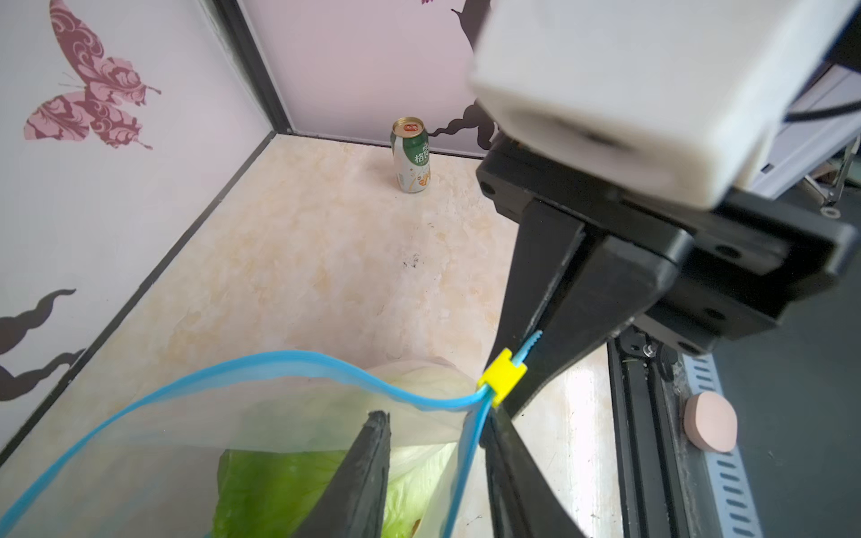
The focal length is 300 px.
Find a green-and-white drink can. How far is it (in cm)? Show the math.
Pixel: (410, 156)
Edge pixels: (393, 157), (429, 153)
Span in the image = sqrt((429 - 393)^2 + (157 - 153)^2) = 36 px
True span ≈ 6.2 cm
Distance = focal length * true span / span in the image = 300 * 6.2 / 36 = 51.7 cm
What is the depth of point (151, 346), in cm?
42.8
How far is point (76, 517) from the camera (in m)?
0.326
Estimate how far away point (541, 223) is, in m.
0.101
